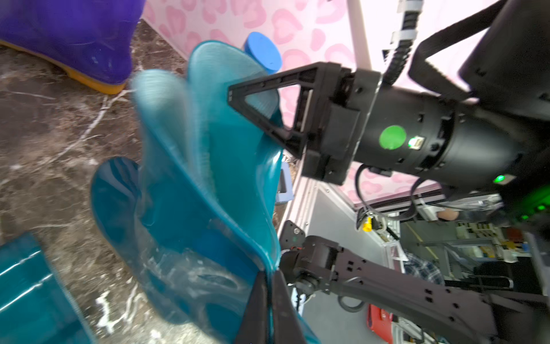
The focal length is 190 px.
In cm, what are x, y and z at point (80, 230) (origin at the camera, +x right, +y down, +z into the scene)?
(-26.6, 7.9, 27.1)

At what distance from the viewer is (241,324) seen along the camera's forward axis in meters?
0.06

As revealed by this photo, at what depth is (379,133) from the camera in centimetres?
12.8

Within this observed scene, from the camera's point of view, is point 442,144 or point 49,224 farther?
point 49,224

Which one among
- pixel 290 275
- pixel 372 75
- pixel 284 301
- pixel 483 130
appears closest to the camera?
pixel 284 301

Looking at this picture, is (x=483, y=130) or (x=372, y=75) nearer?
(x=372, y=75)

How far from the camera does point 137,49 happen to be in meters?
0.40

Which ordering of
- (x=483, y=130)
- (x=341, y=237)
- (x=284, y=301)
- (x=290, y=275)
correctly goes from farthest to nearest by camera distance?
1. (x=341, y=237)
2. (x=290, y=275)
3. (x=483, y=130)
4. (x=284, y=301)

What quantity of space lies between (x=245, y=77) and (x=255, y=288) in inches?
6.18

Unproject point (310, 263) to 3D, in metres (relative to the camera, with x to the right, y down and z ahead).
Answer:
(0.075, 0.152, 0.339)

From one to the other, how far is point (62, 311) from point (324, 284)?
1.183ft

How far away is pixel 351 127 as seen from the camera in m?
0.11

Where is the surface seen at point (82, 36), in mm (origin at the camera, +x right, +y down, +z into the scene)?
(-247, -169, 255)

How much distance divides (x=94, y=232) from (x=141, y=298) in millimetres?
115

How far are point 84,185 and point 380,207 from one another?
2.397ft

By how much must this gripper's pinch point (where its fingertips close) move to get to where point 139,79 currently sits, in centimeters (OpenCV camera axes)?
(-6.7, -9.5, 0.4)

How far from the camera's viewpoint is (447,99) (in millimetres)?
129

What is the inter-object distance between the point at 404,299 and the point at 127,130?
0.52 meters

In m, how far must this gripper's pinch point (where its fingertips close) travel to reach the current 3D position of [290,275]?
0.32

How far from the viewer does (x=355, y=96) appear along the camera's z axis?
105 mm

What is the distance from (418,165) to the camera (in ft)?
0.44

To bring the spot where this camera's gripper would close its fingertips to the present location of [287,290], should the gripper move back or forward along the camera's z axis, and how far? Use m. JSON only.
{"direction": "back", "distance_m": 0.017}

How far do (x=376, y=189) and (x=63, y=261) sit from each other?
0.72 metres

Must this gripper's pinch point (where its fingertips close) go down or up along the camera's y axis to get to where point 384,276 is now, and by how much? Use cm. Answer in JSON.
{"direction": "down", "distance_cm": 10.6}

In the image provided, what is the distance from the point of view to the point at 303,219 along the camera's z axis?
53.5cm

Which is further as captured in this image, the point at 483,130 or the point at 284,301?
the point at 483,130

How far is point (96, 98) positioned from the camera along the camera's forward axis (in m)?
0.33
